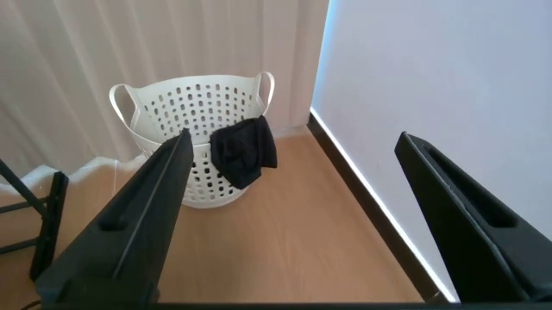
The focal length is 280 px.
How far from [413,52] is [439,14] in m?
0.099

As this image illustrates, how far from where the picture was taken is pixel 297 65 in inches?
41.32

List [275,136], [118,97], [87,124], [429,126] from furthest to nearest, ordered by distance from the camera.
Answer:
[275,136] > [87,124] > [118,97] > [429,126]

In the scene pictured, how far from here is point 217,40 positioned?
0.903m

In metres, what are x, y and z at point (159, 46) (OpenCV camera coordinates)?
(-0.356, -0.335, 0.861)

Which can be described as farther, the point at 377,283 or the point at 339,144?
the point at 339,144

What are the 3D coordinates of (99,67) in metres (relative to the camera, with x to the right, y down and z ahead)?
(-0.525, -0.263, 0.832)

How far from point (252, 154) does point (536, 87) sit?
0.582 m

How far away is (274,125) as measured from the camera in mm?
1231

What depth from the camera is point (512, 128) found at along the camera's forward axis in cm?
48.6

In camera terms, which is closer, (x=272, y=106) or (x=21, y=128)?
(x=21, y=128)

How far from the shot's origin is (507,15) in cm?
46.1

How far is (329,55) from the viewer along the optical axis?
3.318ft

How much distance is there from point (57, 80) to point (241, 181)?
668mm

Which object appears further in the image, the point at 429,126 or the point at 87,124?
the point at 87,124

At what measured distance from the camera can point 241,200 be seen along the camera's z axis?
1002mm

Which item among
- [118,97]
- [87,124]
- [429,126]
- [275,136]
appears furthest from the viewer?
[275,136]

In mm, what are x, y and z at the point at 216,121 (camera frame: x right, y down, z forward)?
(-231, -131, 1096)

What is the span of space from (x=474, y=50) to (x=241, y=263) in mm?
770

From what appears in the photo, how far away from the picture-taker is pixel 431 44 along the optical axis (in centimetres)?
60.5

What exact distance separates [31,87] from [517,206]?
4.056 ft

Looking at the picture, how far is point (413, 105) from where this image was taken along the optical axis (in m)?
0.689

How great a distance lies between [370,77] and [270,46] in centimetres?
35.6
